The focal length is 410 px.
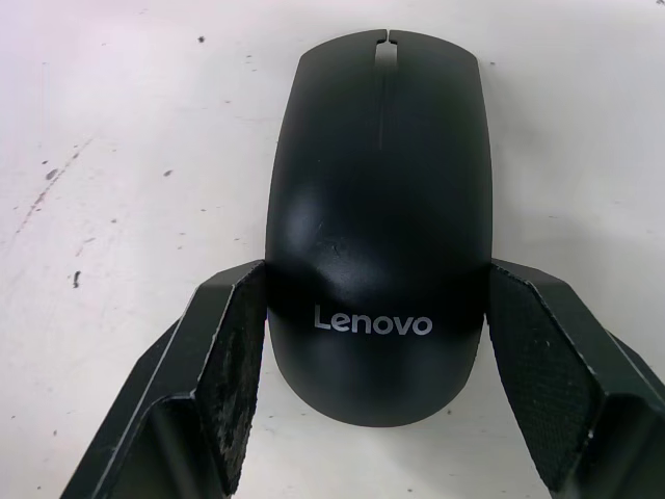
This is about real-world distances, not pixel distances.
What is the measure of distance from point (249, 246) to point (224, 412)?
0.063m

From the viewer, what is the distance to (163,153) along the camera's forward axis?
13.2 centimetres

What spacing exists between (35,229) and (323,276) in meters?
0.102

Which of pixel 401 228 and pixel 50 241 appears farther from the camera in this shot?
pixel 50 241

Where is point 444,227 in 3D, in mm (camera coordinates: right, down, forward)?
(27, -5, 92)

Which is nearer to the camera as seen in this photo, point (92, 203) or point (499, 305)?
point (499, 305)

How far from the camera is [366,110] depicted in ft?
0.335

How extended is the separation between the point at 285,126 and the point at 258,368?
0.066m

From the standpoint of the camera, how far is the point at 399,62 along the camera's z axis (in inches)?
4.28

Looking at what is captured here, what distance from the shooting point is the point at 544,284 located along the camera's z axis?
0.249 feet

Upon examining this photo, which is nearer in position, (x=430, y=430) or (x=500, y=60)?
(x=430, y=430)

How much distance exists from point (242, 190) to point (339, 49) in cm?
5.1

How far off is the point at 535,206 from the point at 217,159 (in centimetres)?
9.9

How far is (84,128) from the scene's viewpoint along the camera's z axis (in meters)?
0.137

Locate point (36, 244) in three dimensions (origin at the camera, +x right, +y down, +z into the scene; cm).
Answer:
(-9.3, -0.1, 12.8)

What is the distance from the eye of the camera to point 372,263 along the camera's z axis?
89mm

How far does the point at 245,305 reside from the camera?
0.083 m

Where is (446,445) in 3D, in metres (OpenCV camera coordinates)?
(0.030, 0.051, 0.101)

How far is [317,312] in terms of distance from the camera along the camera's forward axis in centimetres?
9.2

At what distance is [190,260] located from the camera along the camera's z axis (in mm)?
122

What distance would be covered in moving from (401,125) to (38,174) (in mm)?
121
